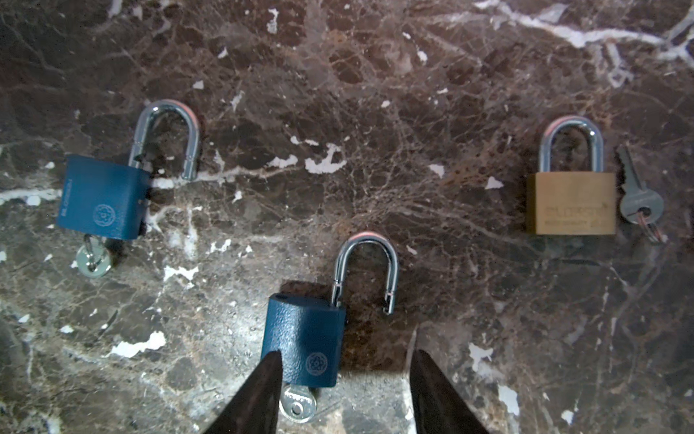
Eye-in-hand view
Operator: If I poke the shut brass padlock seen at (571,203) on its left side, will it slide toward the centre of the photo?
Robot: no
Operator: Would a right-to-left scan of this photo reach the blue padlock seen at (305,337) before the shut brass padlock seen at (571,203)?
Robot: no
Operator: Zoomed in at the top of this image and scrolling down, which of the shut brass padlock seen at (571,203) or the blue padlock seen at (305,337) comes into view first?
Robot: the shut brass padlock
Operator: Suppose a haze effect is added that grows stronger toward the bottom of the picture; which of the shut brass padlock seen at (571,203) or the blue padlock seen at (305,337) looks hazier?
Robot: the blue padlock
